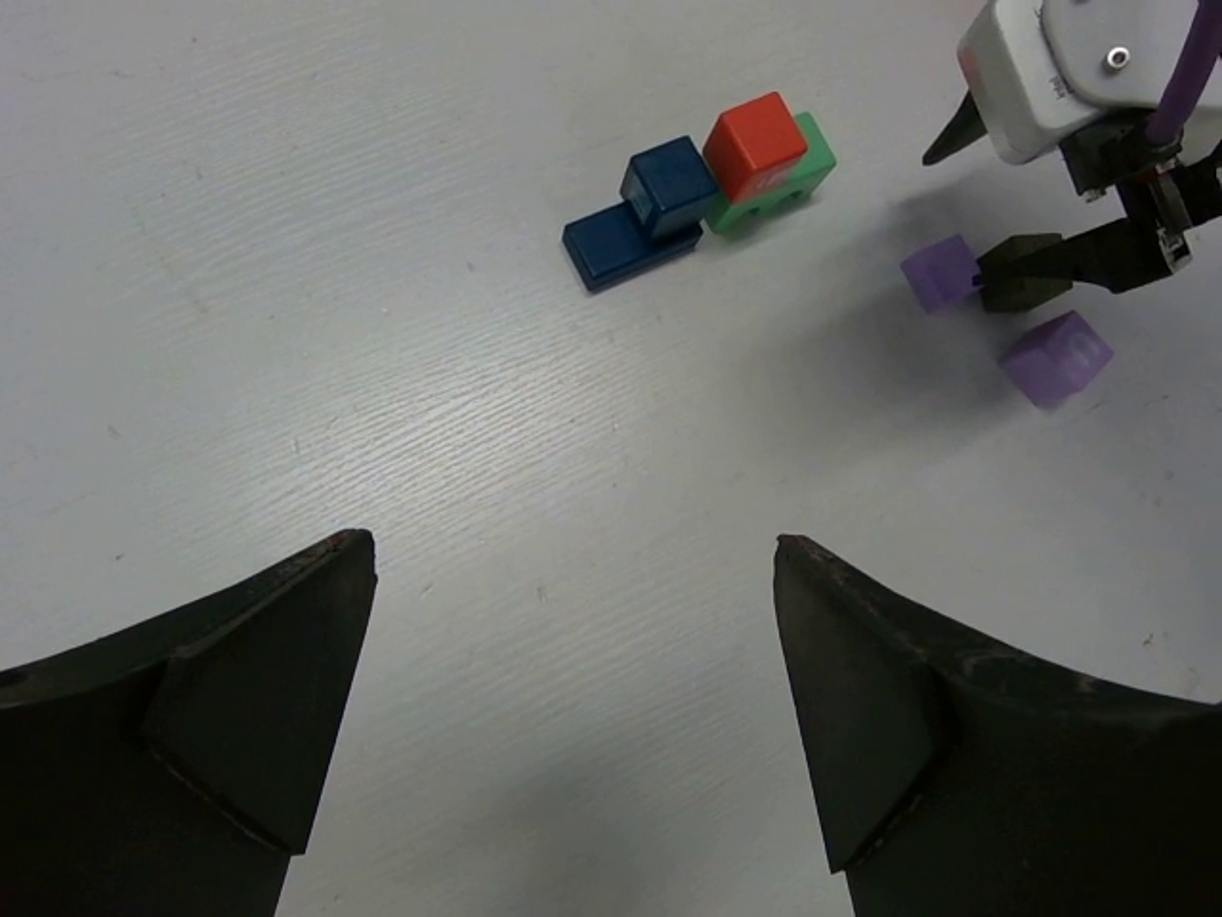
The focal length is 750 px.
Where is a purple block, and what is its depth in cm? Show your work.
Location: (1058, 358)
Opposite edges: (1030, 332), (1085, 387)
Size in the image = sqrt((1085 - 1030)^2 + (387 - 332)^2) = 78 px
Real size ≈ 3.7 cm
Depth = focal length * real size / size in the image = 750 * 3.7 / 78 = 35.6 cm
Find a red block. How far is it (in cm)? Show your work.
Location: (753, 148)
Opposite edges: (710, 169), (797, 126)
Size in the image = sqrt((797 - 710)^2 + (169 - 126)^2) = 97 px
Real size ≈ 4.0 cm
Depth = focal length * real size / size in the image = 750 * 4.0 / 97 = 30.9 cm
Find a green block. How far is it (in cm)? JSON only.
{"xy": [816, 163], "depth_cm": 34.8}
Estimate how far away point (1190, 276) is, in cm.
40.6
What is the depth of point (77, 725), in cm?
6.6
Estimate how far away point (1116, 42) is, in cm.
18.8
